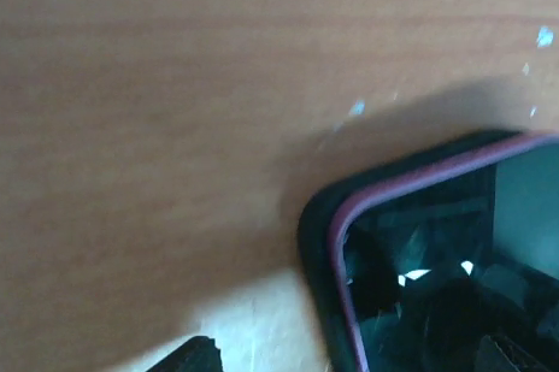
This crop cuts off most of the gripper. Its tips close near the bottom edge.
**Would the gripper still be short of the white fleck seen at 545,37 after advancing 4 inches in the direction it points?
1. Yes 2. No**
2.

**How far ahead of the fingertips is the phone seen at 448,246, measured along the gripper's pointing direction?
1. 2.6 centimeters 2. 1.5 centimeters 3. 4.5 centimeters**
1.

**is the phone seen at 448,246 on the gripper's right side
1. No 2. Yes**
2.

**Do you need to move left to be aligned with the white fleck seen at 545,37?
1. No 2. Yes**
1.

